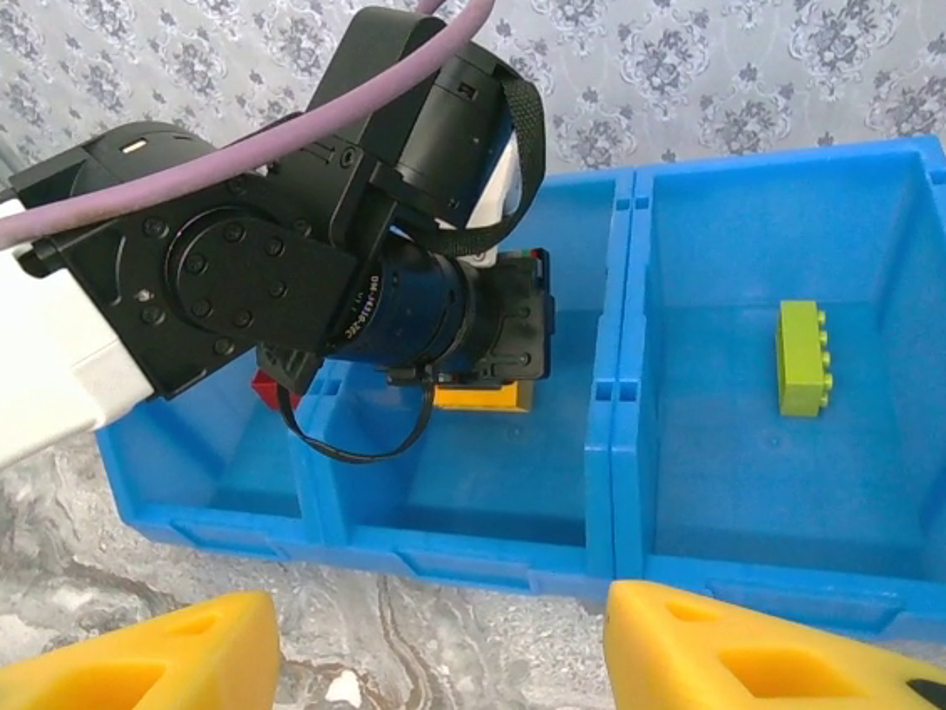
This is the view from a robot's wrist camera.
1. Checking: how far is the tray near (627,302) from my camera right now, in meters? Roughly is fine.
0.33 m.
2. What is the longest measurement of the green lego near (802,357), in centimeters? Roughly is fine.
7 cm.
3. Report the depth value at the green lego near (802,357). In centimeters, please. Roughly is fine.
37 cm.
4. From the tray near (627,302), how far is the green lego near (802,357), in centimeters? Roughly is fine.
12 cm.
